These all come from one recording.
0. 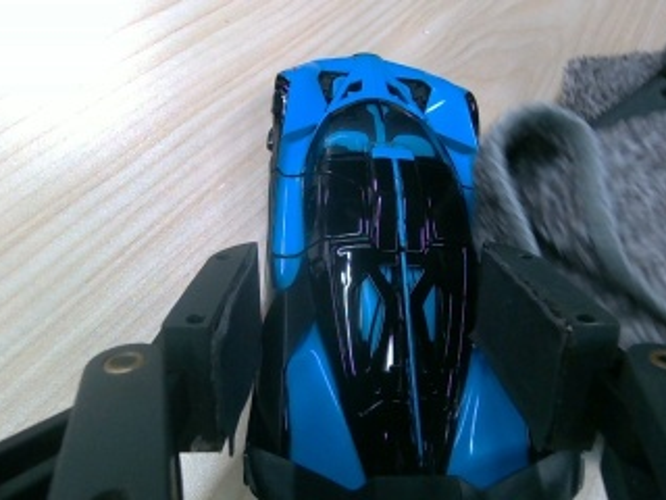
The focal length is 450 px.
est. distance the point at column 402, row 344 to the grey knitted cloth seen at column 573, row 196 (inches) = 2
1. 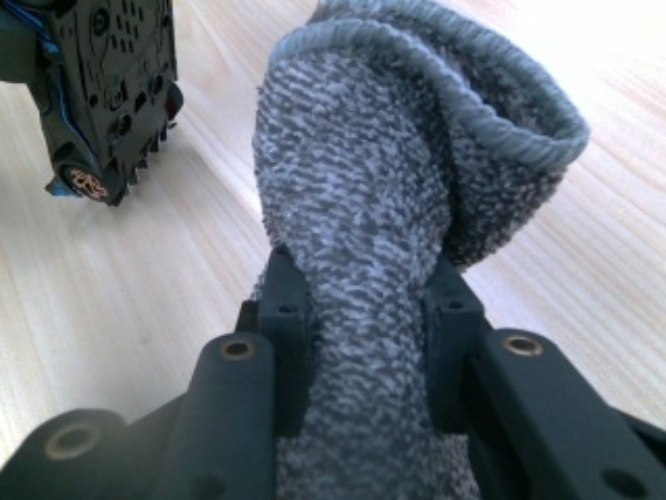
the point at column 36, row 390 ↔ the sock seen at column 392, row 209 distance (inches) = 7
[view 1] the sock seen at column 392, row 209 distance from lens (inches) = 3
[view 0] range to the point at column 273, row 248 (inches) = 4
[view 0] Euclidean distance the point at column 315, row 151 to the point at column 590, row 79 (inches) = 4
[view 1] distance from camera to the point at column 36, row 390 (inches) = 7
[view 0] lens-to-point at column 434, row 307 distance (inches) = 4
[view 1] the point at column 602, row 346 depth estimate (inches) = 7
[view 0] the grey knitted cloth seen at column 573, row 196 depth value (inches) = 4
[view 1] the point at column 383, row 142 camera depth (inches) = 3
